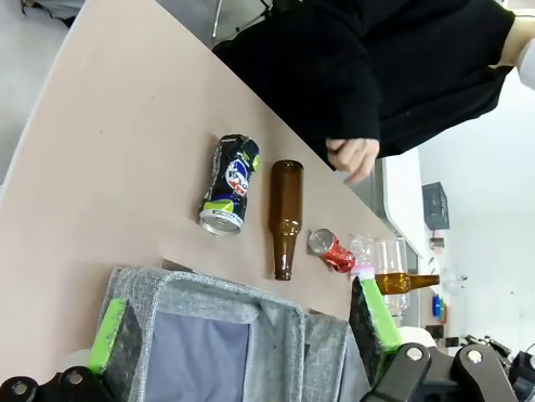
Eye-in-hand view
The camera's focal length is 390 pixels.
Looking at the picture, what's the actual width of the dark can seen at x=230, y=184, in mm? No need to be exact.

48mm

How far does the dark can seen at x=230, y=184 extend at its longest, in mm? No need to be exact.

137mm

